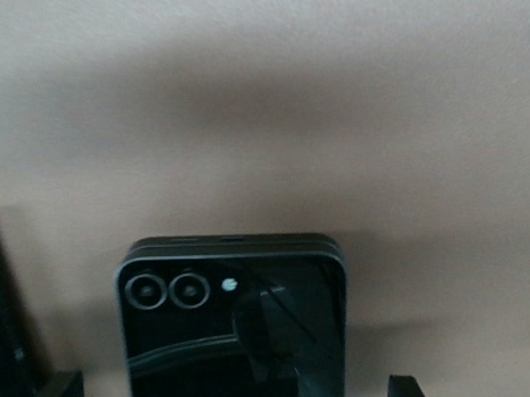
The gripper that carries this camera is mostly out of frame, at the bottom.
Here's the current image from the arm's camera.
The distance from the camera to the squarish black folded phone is sixteen centimetres.
